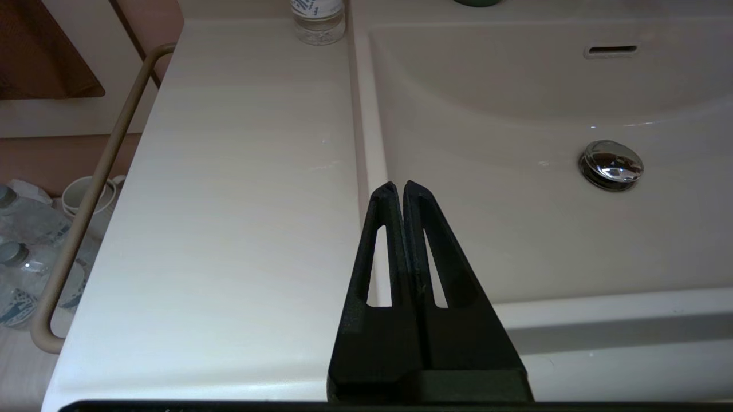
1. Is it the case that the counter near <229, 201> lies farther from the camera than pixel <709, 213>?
No.
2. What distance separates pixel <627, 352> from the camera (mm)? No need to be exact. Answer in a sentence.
From where the picture was taken, pixel <627, 352> is about 272 millimetres away.
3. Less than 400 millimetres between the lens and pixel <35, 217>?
No.
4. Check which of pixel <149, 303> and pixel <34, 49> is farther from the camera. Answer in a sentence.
Measured from the camera, the farther of pixel <149, 303> and pixel <34, 49> is pixel <34, 49>.
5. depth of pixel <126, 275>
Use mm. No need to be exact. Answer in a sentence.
Measured from the camera, pixel <126, 275> is 282 millimetres away.
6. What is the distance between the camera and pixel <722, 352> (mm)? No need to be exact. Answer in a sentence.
The picture puts pixel <722, 352> at a depth of 275 millimetres.
